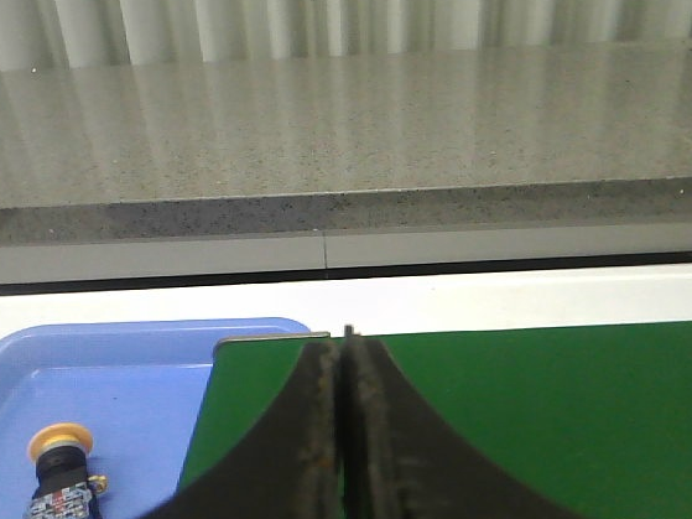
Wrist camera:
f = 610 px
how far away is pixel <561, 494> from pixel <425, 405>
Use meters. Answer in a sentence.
They're about 0.24m apart.

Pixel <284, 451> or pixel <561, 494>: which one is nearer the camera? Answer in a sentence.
It's pixel <284, 451>.

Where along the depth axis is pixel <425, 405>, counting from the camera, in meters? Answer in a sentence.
It's 0.09m away.

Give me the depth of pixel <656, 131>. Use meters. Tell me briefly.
Roughly 0.65m from the viewpoint.

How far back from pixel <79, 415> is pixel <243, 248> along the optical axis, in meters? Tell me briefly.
0.14m more distance.

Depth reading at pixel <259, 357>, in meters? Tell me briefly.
About 0.40m from the camera.

